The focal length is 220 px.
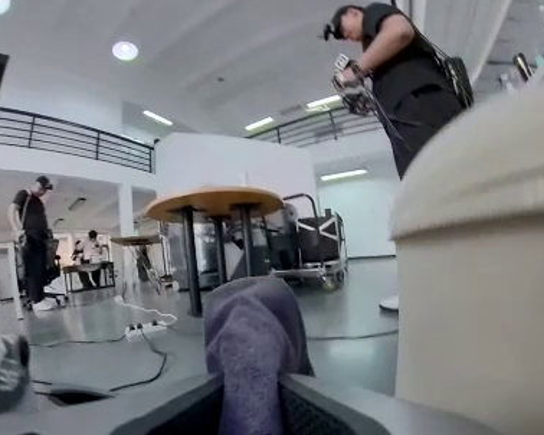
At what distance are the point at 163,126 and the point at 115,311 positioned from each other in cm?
713.1

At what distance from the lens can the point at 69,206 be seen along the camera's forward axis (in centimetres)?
489.0

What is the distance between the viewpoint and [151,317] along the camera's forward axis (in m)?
1.273

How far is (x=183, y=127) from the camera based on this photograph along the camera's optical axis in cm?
726.6

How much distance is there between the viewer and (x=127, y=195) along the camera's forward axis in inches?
185.33

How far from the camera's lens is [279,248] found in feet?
6.359

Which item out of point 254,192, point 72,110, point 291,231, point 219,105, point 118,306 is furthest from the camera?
point 219,105

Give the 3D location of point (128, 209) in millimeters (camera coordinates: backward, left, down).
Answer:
(-4664, 3425, -321)

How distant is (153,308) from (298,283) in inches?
62.87

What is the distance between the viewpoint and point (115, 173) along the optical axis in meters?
4.513

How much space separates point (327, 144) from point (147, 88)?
17.134 ft

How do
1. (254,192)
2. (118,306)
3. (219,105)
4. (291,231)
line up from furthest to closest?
1. (219,105)
2. (291,231)
3. (118,306)
4. (254,192)

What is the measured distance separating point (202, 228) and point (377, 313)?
6.853 ft

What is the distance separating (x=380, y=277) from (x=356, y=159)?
353.4 cm

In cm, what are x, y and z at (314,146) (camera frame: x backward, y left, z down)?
(-528.5, -102.0, -172.3)

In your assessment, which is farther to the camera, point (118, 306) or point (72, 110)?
point (72, 110)

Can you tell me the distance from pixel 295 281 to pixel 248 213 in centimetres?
132.4

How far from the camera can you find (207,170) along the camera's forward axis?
14.784ft

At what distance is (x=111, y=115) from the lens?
4.851 m

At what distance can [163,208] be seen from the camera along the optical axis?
1.294 meters

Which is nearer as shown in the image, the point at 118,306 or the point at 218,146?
the point at 118,306

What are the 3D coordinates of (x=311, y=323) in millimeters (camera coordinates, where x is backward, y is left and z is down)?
(-1018, -214, 532)

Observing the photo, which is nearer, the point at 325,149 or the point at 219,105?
the point at 325,149
